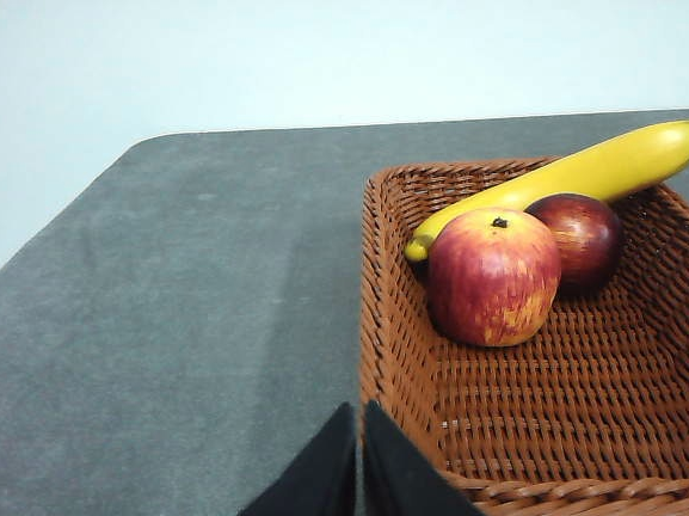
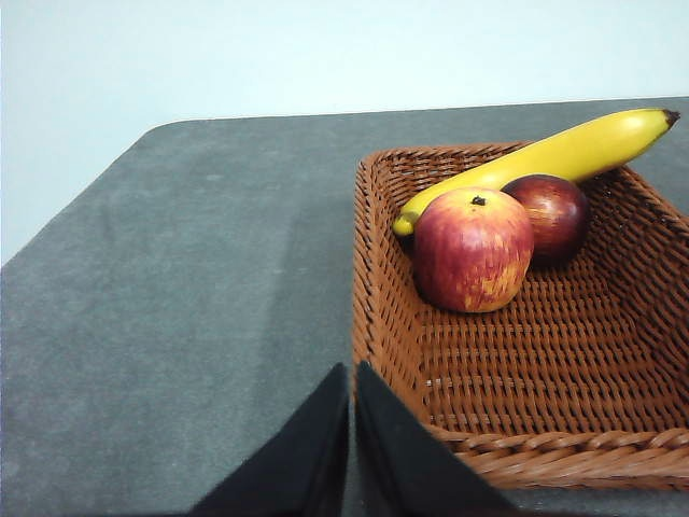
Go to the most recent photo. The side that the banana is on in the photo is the right.
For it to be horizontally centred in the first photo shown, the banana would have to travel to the left.
